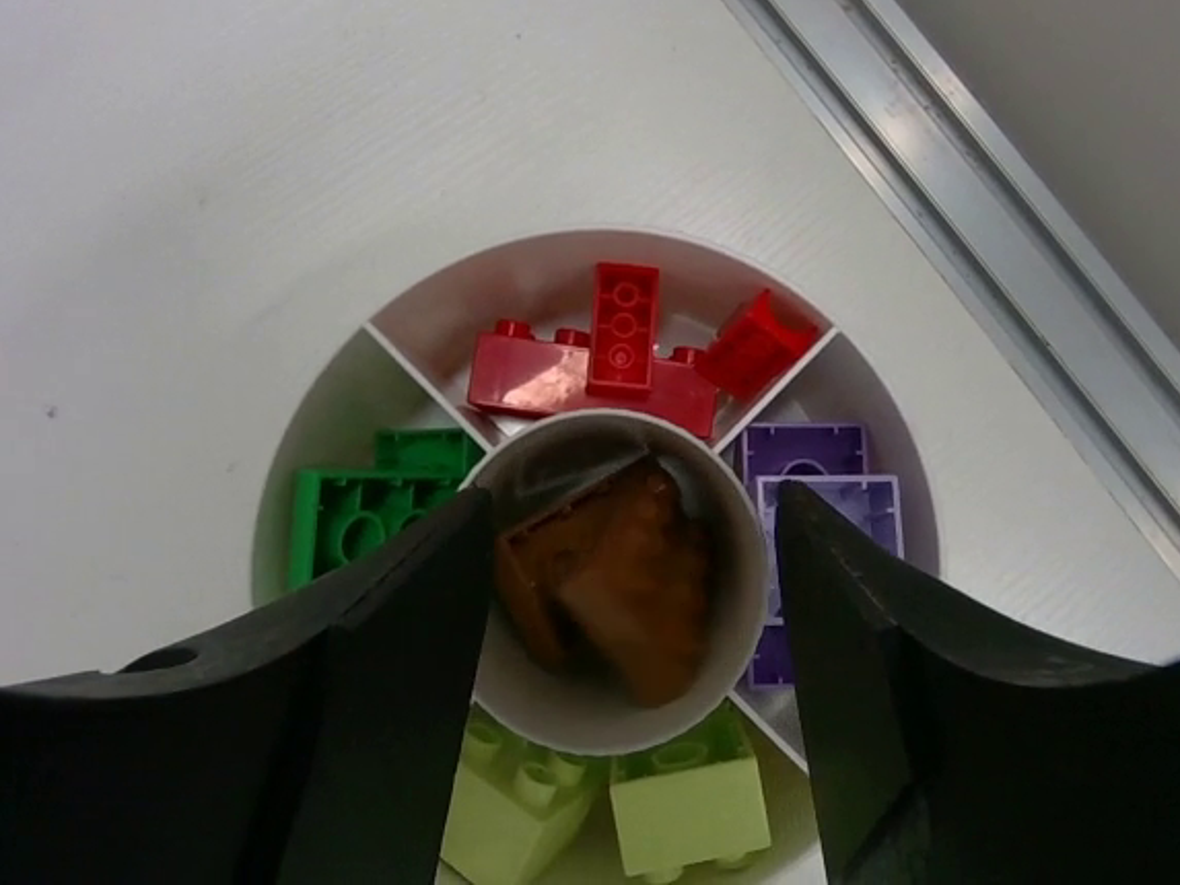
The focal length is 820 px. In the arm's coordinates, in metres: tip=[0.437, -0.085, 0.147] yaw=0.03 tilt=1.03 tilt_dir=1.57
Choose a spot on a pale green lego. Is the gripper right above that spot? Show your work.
Pale green lego: at (688, 797)
Where the gripper would land: (634, 504)
Error right in the image ≈ 0.011 m
Error up in the image ≈ -0.060 m
Image right, in the arm's axes = (cos(yaw), sin(yaw)) = (cos(0.03), sin(0.03)) = (1.000, 0.030)
Image up, in the arm's axes = (-sin(yaw), cos(yaw)) = (-0.030, 1.000)
Move = error right × image right + error up × image up = 0.011 × (1.000, 0.030) + (-0.060) × (-0.030, 1.000) = (0.013, -0.060) m
New position = tip + move = (0.437, -0.085) + (0.013, -0.060) = (0.450, -0.145) m
Distance to move = √(0.013² + (-0.060)²) = 0.061 m
Lined up (within 0.02 m)? 0.061 ≥ 0.02, so no
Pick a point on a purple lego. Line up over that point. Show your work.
Purple lego: at (849, 453)
Where the gripper would land: (634, 504)
Error right in the image ≈ 0.056 m
Error up in the image ≈ 0.014 m
Image right, in the arm's axes = (cos(yaw), sin(yaw)) = (cos(0.03), sin(0.03)) = (1.000, 0.030)
Image up, in the arm's axes = (-sin(yaw), cos(yaw)) = (-0.030, 1.000)
Move = error right × image right + error up × image up = 0.056 × (1.000, 0.030) + 0.014 × (-0.030, 1.000) = (0.056, 0.016) m
New position = tip + move = (0.437, -0.085) + (0.056, 0.016) = (0.493, -0.069) m
Distance to move = √(0.056² + 0.016²) = 0.058 m
Already lined up (within 0.02 m)? 0.058 ≥ 0.02, so no
